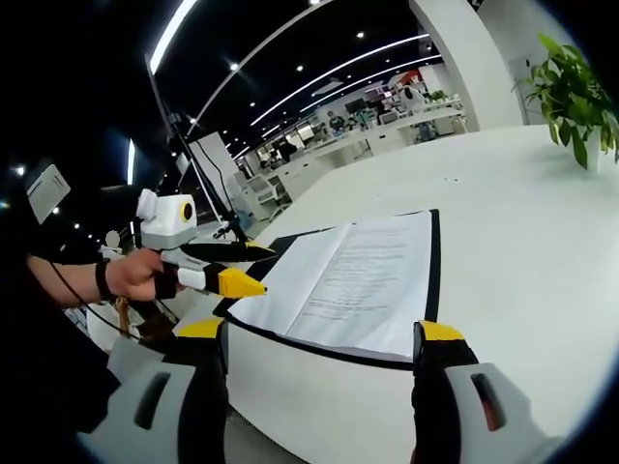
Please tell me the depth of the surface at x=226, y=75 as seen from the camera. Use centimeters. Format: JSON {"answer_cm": 234.9}
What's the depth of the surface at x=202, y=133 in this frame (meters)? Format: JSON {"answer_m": 4.081}
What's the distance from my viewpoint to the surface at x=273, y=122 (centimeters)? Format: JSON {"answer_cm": 516.2}
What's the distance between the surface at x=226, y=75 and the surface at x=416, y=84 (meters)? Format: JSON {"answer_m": 5.699}
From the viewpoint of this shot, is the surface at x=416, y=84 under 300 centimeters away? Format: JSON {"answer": false}
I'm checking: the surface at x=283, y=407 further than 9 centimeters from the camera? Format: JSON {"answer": true}
